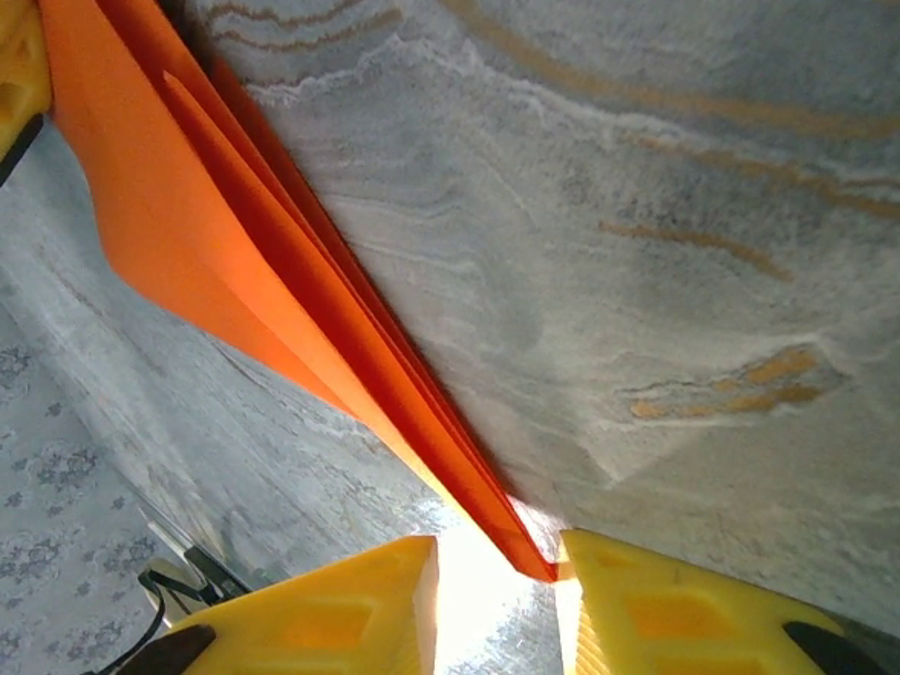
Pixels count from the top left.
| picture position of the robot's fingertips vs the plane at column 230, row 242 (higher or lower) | Lower |
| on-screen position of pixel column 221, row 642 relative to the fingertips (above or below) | Below |
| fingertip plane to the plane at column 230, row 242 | 4 centimeters |
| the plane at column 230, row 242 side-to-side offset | Left 5 centimeters |
